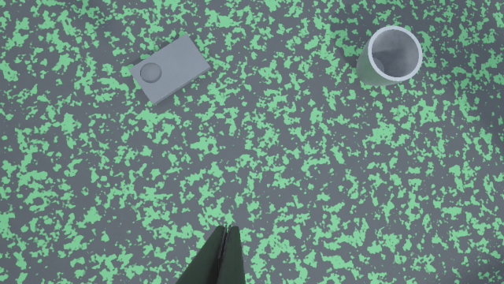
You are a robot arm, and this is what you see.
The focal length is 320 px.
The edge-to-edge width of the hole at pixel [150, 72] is 2.4 centimeters.
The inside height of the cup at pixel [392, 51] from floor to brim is 5.2 centimeters.
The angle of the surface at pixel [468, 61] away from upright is 90 degrees.
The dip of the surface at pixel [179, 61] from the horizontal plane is 0 degrees.
